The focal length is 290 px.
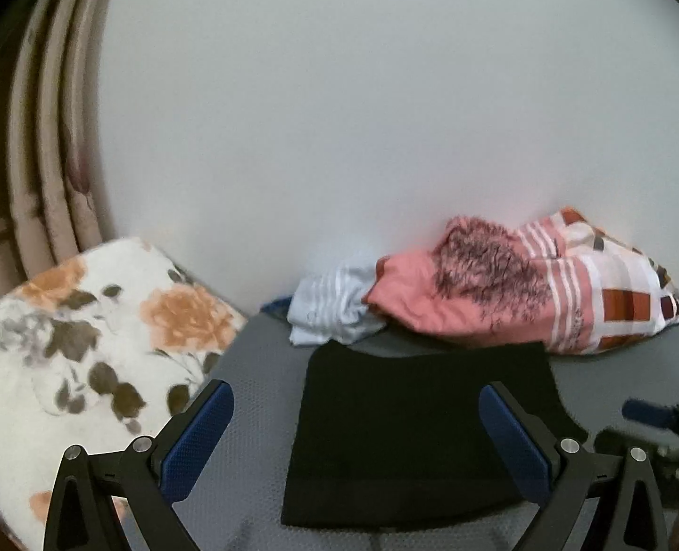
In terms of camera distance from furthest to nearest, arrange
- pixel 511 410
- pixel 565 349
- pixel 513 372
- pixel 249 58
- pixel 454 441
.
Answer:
1. pixel 249 58
2. pixel 565 349
3. pixel 513 372
4. pixel 454 441
5. pixel 511 410

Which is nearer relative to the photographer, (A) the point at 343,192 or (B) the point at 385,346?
(B) the point at 385,346

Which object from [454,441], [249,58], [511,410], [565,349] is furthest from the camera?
[249,58]

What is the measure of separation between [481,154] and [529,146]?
0.326ft

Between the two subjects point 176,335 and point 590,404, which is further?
point 176,335

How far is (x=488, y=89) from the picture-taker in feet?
1.204

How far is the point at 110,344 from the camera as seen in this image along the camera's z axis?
0.270 metres

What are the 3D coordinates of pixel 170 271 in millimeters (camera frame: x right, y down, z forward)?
(-323, -14, 490)

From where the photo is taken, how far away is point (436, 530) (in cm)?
15.9

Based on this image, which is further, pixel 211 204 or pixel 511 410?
pixel 211 204

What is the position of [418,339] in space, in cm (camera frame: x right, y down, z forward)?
(11.6, 9.3, 40.7)

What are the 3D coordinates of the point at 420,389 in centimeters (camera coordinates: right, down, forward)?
(9.0, 12.6, 29.8)

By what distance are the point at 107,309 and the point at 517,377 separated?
1.737 feet

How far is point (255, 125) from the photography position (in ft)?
1.445

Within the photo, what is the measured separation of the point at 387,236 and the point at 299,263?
167 mm

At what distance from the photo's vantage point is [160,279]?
438 millimetres

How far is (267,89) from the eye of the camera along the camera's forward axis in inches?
16.26

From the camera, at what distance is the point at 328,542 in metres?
0.161

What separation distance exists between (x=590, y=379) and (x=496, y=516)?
0.823 ft

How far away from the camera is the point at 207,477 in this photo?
21.5 cm

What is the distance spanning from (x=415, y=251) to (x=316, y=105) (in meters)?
0.301

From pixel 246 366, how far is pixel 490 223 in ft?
1.502

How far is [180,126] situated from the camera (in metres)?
0.445
